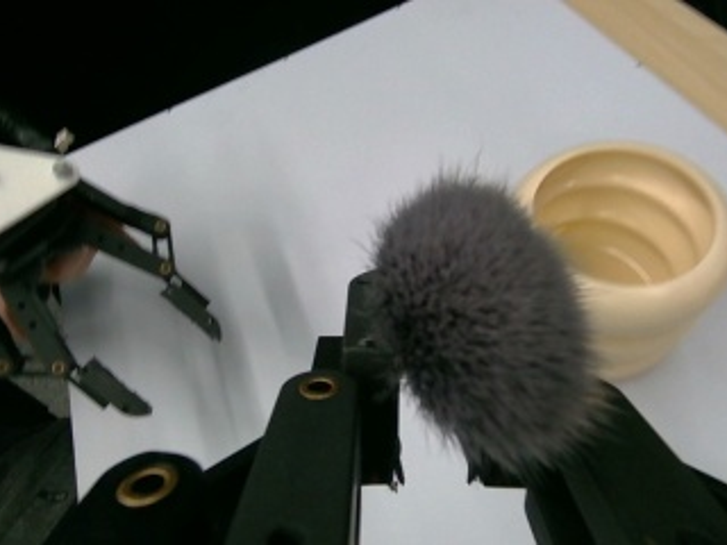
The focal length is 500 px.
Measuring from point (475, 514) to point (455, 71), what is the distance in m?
0.351

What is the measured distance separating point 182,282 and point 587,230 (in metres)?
0.235

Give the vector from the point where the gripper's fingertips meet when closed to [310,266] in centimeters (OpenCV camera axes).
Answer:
(-5.0, -1.1, 25.3)

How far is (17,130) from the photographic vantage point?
238 millimetres

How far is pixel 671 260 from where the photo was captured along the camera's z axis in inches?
10.37

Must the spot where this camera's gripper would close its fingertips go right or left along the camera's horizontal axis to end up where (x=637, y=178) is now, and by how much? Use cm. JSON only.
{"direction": "right", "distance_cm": 13.1}

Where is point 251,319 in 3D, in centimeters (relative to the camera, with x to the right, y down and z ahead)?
(-8.0, 3.3, 35.4)

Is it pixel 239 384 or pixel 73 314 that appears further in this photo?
pixel 73 314

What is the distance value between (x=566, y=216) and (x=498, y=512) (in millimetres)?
169

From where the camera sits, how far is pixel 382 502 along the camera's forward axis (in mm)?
276

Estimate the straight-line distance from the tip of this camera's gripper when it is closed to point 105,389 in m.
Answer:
0.199

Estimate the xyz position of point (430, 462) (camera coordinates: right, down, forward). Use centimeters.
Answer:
(3.8, 10.8, 28.1)

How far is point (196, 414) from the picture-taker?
32.8cm

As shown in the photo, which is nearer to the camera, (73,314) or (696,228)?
(696,228)

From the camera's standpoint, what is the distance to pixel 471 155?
1.255ft

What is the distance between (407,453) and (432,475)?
19mm

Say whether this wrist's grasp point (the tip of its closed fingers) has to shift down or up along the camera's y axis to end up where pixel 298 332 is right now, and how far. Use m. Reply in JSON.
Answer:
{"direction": "down", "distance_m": 0.035}

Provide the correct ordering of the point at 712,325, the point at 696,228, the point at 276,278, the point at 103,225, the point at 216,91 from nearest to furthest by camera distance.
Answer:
the point at 696,228, the point at 103,225, the point at 712,325, the point at 276,278, the point at 216,91

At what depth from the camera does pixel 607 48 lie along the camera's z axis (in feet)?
1.333

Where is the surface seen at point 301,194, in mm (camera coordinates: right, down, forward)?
(-50, -64, 402)

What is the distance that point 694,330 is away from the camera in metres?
0.284

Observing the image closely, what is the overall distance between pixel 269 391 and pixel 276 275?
0.087m

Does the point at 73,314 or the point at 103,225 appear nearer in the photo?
the point at 103,225

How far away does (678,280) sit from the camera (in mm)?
202

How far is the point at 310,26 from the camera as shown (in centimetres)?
53.5

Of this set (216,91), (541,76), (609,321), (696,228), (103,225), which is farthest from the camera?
(216,91)

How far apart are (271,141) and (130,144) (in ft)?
0.481
